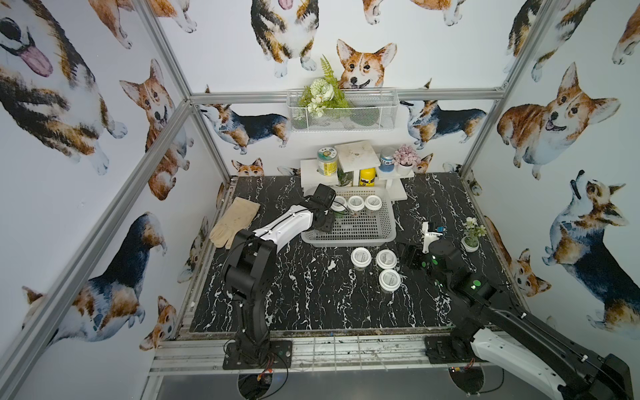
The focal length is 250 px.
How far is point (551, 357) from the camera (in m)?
0.46
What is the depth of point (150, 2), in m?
0.72
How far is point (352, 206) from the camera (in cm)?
101.8
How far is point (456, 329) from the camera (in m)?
0.68
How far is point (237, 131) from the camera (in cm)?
107.6
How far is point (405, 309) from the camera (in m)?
0.84
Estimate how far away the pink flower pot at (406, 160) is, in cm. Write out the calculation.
Endpoints: (396, 167), (415, 152)
Physical size ≈ 9.0 cm
Size in pixels = √((415 − 396)² + (167 − 152)²) = 24 px
Distance = focal length × physical size ÷ size in pixels = 250 × 9.0 ÷ 24 = 93.8 cm
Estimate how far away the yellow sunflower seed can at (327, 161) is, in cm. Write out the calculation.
Endpoints: (327, 146), (327, 176)
Physical size ≈ 11.8 cm
Size in pixels = 176 − 146 = 30 px
Distance = focal length × physical size ÷ size in pixels = 250 × 11.8 ÷ 30 = 98.3 cm
